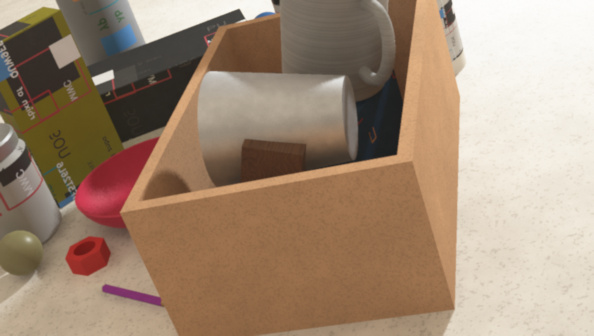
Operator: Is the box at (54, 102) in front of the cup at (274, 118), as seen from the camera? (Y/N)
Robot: N
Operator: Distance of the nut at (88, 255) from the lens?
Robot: 813 millimeters
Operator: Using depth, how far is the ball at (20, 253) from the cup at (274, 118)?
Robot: 296 millimeters
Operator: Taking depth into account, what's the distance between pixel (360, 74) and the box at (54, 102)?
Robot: 325 millimeters
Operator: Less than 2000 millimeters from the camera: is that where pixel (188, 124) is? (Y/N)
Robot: Y
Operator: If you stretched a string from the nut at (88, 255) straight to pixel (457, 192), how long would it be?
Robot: 314 millimeters
